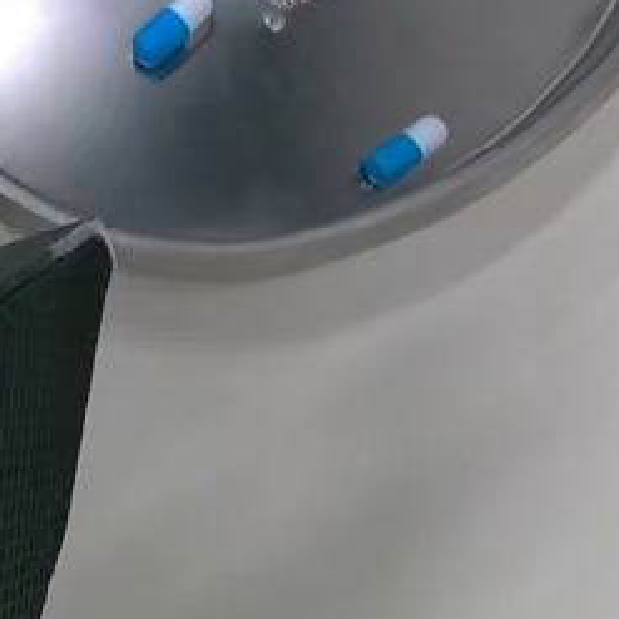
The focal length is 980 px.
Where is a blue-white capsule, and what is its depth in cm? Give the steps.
Position in the image: (422, 139)
Opposite edges: (366, 181), (445, 122)
Size in the image = sqrt((445 - 366)^2 + (181 - 122)^2) = 99 px
Actual size: about 2.1 cm
Distance = focal length * actual size / size in the image = 980 * 2.1 / 99 = 20.8 cm
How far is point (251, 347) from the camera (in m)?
0.179
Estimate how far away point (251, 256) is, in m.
0.164
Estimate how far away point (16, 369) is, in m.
0.074
